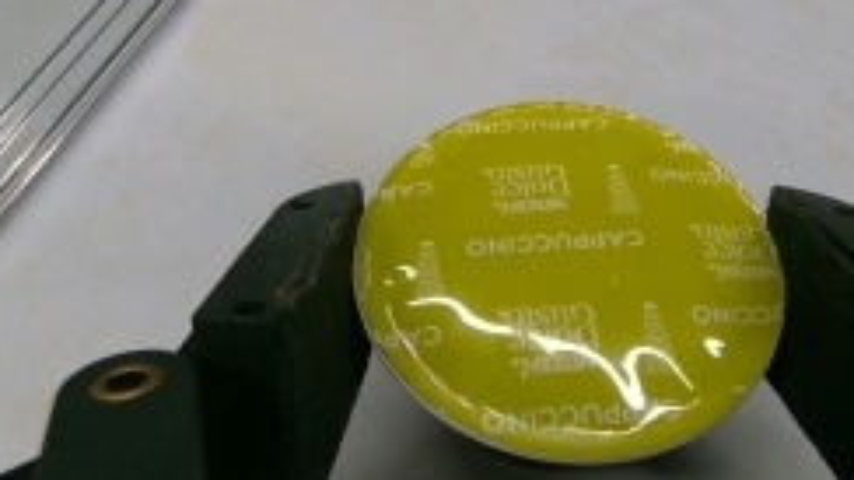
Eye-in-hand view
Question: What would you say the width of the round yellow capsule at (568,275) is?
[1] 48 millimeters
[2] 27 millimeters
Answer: [1]

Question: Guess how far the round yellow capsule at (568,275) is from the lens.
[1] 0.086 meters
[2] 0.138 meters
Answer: [1]

